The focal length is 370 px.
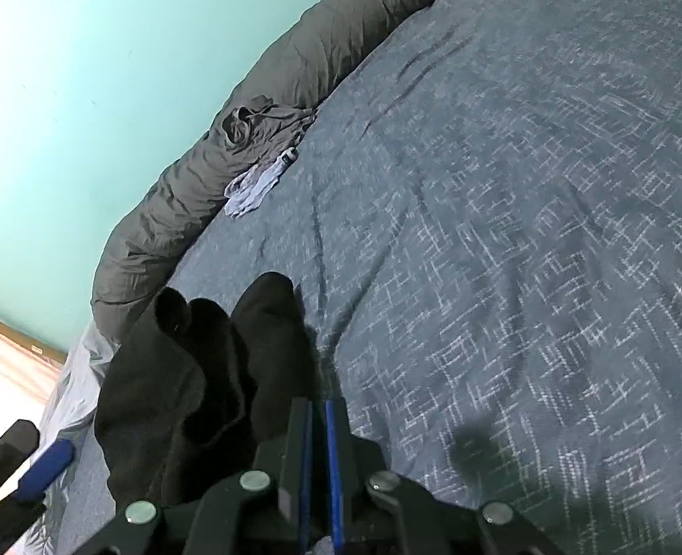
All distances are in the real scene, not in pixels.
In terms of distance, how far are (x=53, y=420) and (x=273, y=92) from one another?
1.408m

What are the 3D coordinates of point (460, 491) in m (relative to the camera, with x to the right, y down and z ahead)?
(0.053, 0.089, 0.130)

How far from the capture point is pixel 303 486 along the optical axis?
7.5cm

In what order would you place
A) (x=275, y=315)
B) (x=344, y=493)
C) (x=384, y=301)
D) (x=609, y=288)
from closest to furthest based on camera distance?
(x=344, y=493), (x=609, y=288), (x=384, y=301), (x=275, y=315)

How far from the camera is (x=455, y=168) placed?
25.4 cm

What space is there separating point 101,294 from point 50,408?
0.806m

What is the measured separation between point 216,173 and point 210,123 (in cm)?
37.2

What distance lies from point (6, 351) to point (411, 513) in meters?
2.319

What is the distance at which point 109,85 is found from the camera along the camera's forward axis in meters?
0.936

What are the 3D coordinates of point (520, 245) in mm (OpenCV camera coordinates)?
(94, -19, 175)

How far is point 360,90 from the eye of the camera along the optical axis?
57.5cm

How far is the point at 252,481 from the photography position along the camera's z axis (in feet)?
0.241

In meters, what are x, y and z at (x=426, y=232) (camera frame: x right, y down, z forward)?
(0.057, -0.030, 0.239)

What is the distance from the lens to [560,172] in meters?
0.174

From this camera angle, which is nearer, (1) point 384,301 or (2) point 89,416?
(1) point 384,301

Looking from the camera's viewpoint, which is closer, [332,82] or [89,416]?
[332,82]

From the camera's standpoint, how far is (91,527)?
1.468 feet

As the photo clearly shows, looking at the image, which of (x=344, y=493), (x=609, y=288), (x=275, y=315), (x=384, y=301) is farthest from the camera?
(x=275, y=315)

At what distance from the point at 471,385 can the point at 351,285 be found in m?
0.135

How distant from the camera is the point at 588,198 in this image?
0.152 metres

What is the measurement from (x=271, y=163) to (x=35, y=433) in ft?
2.130

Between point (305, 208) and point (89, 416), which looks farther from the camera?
point (89, 416)

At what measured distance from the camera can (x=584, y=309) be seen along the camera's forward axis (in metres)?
0.130
